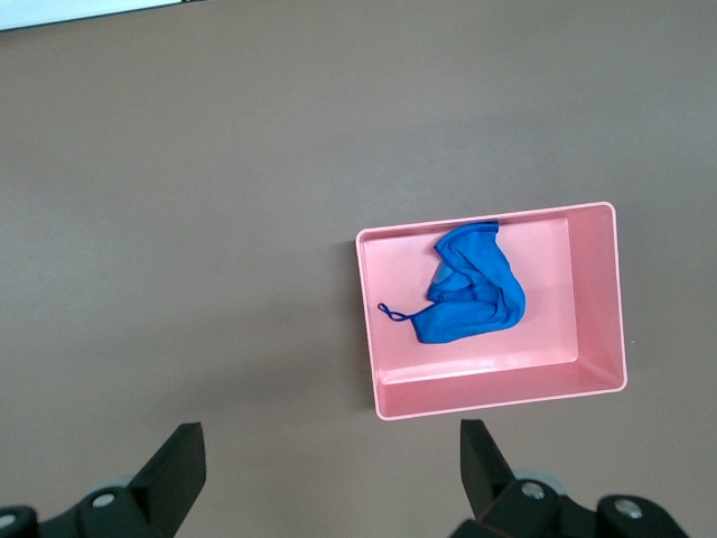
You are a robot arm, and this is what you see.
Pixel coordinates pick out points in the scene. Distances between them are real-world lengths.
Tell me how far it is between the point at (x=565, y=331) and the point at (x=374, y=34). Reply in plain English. Roughly 0.510 metres in a straight line.
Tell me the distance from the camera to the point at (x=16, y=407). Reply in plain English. Somewhere near 0.637 metres.
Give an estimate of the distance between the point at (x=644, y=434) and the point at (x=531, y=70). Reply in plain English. ~0.568 metres
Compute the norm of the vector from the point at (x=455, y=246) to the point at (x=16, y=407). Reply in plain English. roughly 0.684 metres
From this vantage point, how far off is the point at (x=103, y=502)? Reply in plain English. It's about 0.102 metres away.
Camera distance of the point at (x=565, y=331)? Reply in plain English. Somewhere near 0.642 metres.
